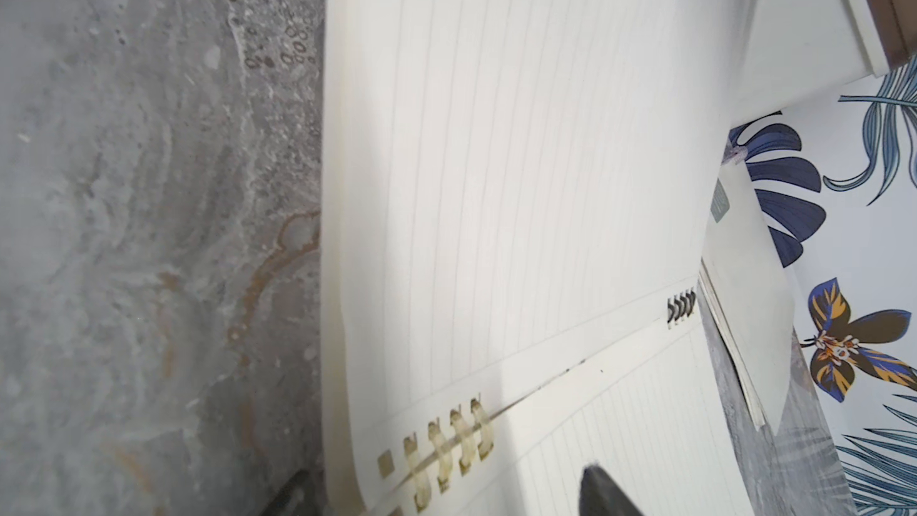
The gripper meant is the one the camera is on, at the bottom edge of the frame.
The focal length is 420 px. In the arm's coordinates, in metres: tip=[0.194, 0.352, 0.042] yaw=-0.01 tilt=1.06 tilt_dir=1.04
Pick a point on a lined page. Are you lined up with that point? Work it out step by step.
Lined page: at (536, 23)
Spot straight below the gripper: (375, 484)
Gap right in the image ≈ -0.002 m
Gap up in the image ≈ 0.108 m
Image right, in the arm's axes = (cos(yaw), sin(yaw)) = (cos(-0.01), sin(-0.01)) = (1.000, -0.010)
Image up, in the arm's axes = (-sin(yaw), cos(yaw)) = (0.010, 1.000)
Move = gap right × image right + gap up × image up = -0.002 × (1.000, -0.010) + 0.108 × (0.010, 1.000) = (-0.001, 0.108) m
Target = tip + move = (0.194, 0.352) + (-0.001, 0.108) = (0.193, 0.460) m
Length of the move = √((-0.001)² + 0.108²) = 0.108 m
Lined up (within 0.02 m)? 0.108 ≥ 0.02, so no
